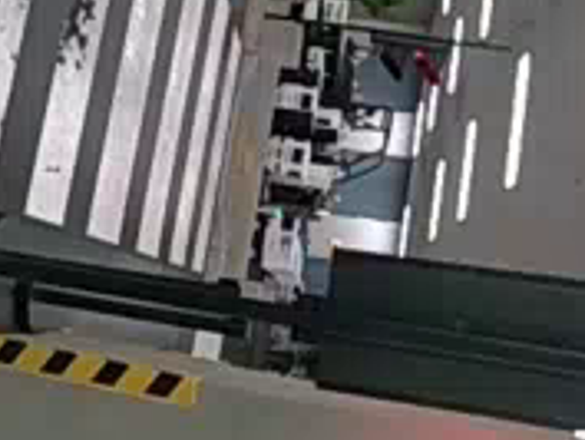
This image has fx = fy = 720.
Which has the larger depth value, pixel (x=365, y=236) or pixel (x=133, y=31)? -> Pixel (x=365, y=236) is farther.
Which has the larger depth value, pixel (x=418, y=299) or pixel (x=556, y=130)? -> Pixel (x=556, y=130) is farther.
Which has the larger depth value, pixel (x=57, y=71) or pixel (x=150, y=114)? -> Pixel (x=150, y=114) is farther.
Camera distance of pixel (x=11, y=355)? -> About 7.9 feet.
